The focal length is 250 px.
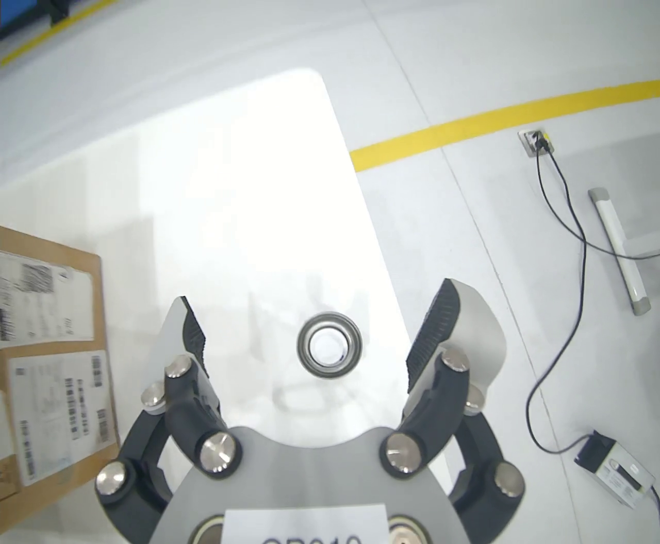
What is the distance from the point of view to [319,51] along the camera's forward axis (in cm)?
107.0

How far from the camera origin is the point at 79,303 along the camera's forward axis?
25.2cm

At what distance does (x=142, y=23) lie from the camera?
46.60 inches

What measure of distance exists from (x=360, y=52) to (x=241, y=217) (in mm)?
1230

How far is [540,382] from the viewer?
2.331 ft

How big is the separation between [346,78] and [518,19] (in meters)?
0.94

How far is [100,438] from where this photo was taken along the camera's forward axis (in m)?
0.24

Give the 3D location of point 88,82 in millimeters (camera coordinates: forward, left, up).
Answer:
(1135, 1204, 960)

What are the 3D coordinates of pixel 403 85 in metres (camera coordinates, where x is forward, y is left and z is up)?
(1.013, -0.330, 0.783)

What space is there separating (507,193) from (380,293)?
2.968ft

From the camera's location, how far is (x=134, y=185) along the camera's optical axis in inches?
11.39

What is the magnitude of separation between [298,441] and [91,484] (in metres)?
0.23

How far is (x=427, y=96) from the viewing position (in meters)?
1.00

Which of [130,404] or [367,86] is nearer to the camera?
[130,404]

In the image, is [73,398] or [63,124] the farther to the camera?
[63,124]

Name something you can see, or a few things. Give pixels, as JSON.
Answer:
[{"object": "metal ring", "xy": [330, 351]}]

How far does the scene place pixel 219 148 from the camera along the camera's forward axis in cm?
29.1
